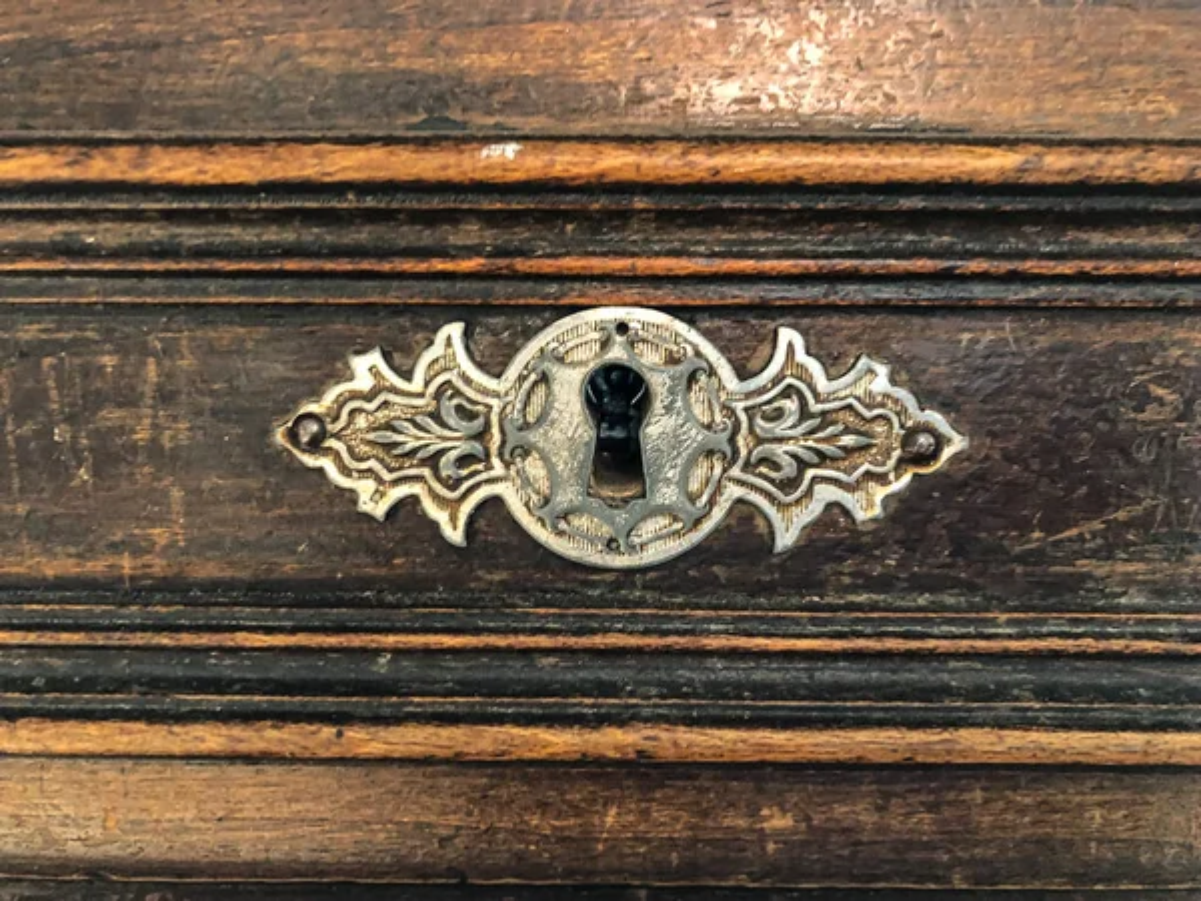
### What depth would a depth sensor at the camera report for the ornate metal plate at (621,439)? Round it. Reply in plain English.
Its depth is about 8 inches.

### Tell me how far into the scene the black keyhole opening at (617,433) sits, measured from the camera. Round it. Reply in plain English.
8 inches.

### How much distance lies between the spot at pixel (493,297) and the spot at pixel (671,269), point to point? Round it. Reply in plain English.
Roughly 1 inch.

